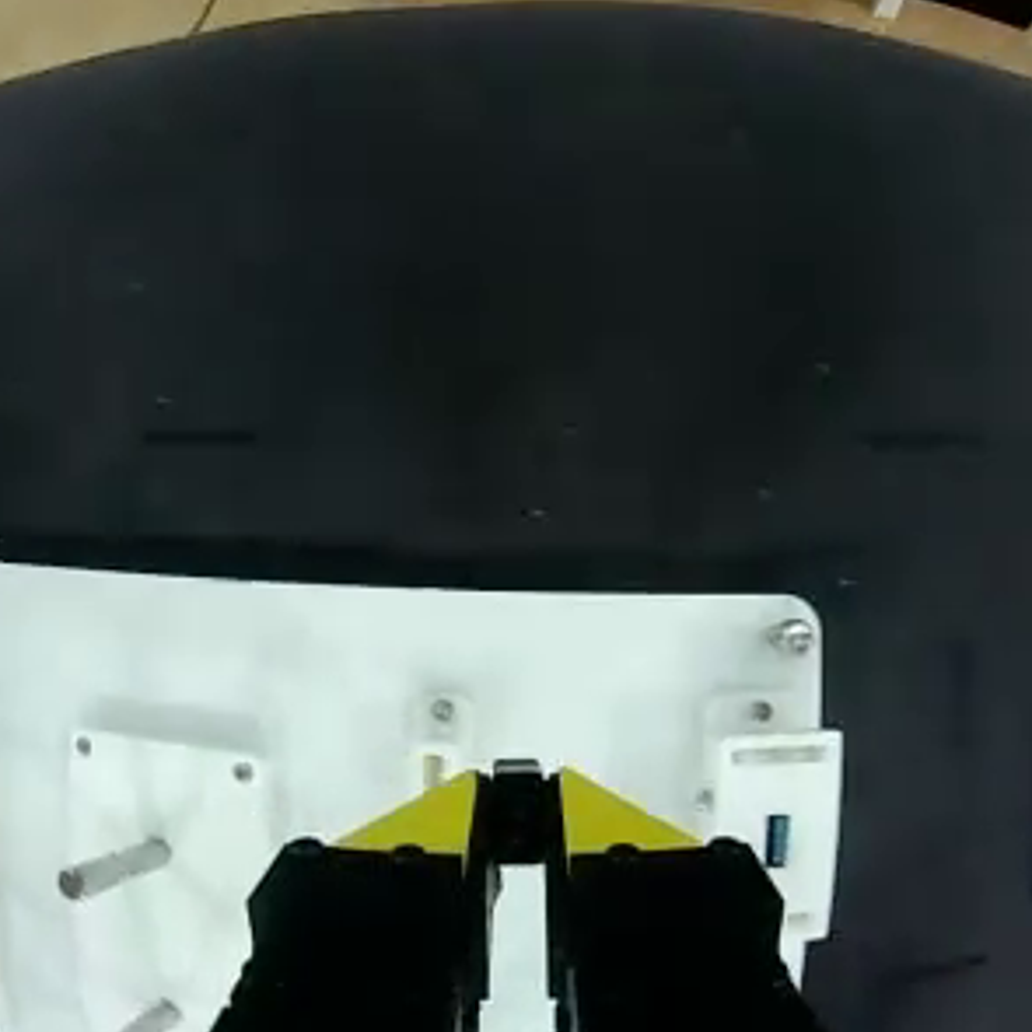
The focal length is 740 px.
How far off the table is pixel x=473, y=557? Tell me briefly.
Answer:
Its height is 0 millimeters.
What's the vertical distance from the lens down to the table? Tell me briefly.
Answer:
It's 186 millimeters up.
